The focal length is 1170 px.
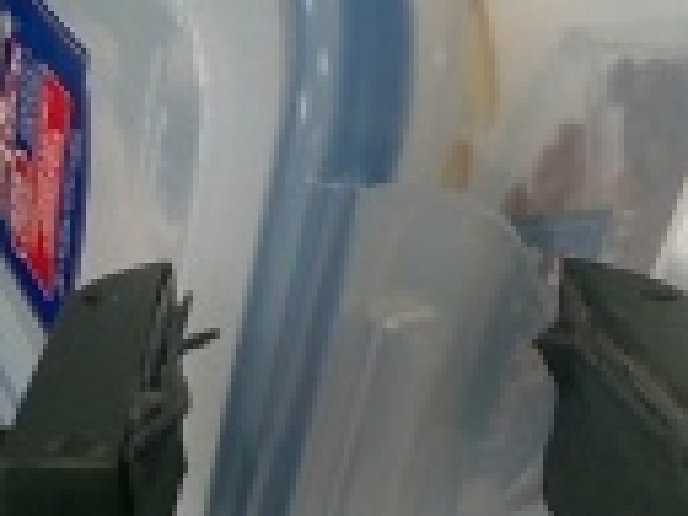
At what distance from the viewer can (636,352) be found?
8.7 centimetres

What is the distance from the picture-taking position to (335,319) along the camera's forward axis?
0.289 feet

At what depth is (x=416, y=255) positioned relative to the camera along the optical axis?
3.56 inches

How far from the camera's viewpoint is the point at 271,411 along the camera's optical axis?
3.55 inches

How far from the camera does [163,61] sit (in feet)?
0.35

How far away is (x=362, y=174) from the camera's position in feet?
0.28

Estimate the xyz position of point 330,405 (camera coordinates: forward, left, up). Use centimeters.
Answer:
(9.1, 0.1, -1.2)

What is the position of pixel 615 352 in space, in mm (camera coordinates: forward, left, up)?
(89, -20, -7)

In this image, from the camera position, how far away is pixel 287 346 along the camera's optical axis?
3.49 inches

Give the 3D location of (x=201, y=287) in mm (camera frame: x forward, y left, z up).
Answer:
(96, 12, -2)

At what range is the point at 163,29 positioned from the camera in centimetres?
10.5

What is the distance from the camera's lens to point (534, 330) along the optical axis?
0.350 ft

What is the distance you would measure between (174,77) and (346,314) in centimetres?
2.9
